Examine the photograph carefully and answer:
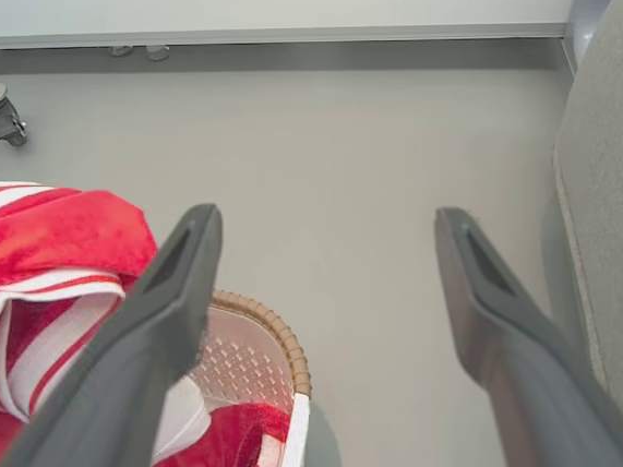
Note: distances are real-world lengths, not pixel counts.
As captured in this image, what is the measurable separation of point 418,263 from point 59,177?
1.488 feet

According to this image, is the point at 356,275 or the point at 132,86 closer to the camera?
the point at 356,275

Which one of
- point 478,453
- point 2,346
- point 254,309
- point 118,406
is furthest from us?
point 478,453

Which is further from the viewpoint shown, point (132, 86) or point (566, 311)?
point (132, 86)

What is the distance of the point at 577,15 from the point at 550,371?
64.2cm

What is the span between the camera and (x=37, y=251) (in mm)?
198

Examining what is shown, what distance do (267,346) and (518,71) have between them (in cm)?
52.6

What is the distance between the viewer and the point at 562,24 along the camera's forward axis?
0.617 metres

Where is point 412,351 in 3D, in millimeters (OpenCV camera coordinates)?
(88, 102, 478)

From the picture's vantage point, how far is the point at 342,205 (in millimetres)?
585

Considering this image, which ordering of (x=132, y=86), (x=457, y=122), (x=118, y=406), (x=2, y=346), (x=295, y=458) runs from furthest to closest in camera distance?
(x=132, y=86), (x=457, y=122), (x=295, y=458), (x=2, y=346), (x=118, y=406)

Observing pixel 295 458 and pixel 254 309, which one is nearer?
pixel 295 458

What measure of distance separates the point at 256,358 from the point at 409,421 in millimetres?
147

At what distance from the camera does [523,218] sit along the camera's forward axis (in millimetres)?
546

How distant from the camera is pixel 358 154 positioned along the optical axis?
62.7cm

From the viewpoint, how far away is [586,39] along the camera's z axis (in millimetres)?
578

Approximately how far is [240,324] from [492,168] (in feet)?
1.188

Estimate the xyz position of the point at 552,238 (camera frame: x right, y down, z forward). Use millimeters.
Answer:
(236, 5, 528)

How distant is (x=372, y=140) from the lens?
638 mm

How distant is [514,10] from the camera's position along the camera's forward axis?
0.611 meters

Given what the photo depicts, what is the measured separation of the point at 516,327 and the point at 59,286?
16.4 cm

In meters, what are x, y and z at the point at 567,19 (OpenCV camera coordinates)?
(0.303, -0.252, 0.607)

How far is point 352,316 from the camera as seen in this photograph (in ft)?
1.659
